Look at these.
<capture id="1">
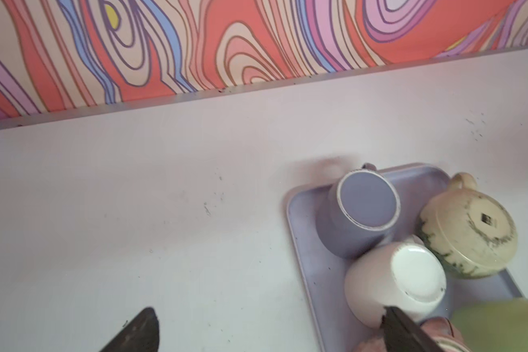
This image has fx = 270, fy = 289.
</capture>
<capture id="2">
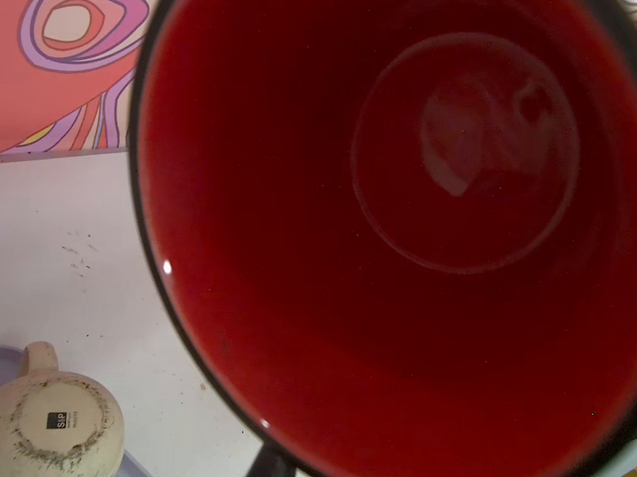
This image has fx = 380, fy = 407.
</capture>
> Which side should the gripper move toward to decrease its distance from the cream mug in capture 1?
Right.
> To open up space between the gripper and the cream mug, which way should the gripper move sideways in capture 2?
Right.
